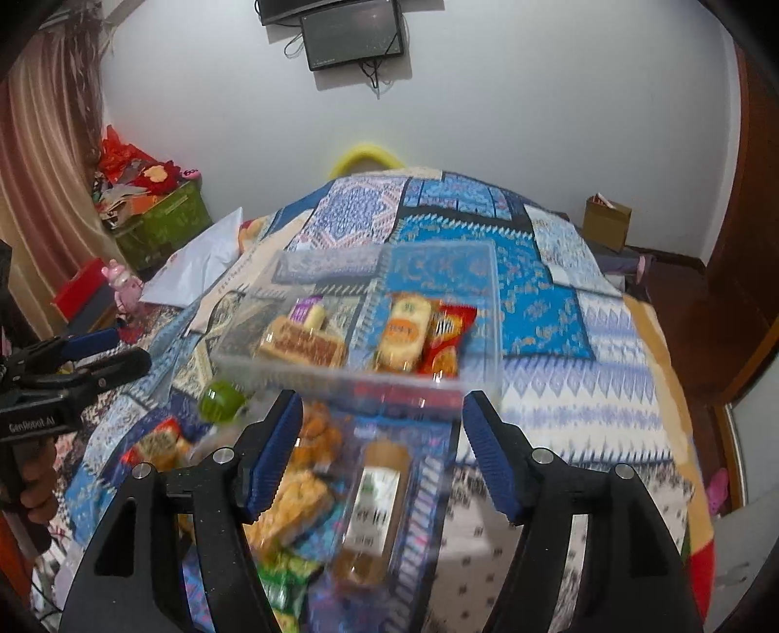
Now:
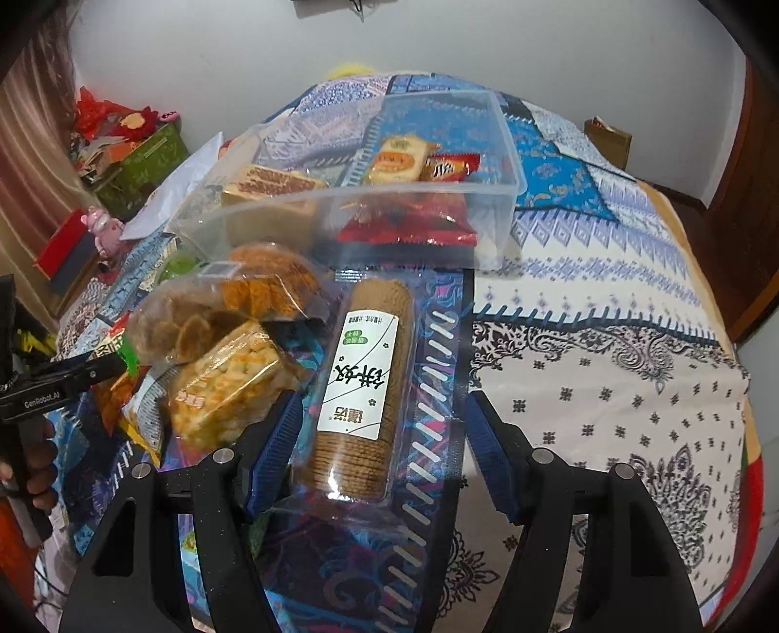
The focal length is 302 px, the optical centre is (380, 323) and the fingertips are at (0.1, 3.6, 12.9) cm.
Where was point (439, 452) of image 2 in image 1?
[422, 558]
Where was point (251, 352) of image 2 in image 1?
[303, 483]
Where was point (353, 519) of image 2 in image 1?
[363, 596]
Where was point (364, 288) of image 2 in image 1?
[376, 450]
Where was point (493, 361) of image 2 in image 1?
[465, 498]
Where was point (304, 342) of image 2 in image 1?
[332, 473]
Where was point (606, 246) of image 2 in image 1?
[575, 393]
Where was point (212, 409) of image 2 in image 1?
[280, 525]
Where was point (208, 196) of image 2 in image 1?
[244, 333]
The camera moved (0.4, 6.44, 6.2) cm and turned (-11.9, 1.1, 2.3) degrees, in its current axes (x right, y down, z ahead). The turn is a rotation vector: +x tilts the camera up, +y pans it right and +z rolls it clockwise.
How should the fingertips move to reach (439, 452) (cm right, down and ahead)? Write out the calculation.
In image 1: (422, 558)
Lens distortion: too large to triangulate
Estimated depth ≈ 12.5 cm
Right of the camera ≈ 2.7 cm
Down from the camera ≈ 5.8 cm
From the fingertips = (right, down, depth) - fingertips = (2.7, 5.8, 12.5) - (0.1, 3.6, 12.9) = (2.6, 2.2, -0.4) cm
If I closed now, would that point be between the fingertips? no
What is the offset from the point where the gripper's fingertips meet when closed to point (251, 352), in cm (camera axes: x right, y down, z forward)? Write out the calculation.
In image 1: (303, 483)
Lens distortion: too large to triangulate
Estimated depth ≈ 14.3 cm
Right of the camera ≈ -6.5 cm
Down from the camera ≈ 1.5 cm
From the fingertips = (right, down, depth) - fingertips = (-6.5, 1.5, 14.3) - (0.1, 3.6, 12.9) = (-6.6, -2.1, 1.4) cm
If I closed now, would that point be between the fingertips? no
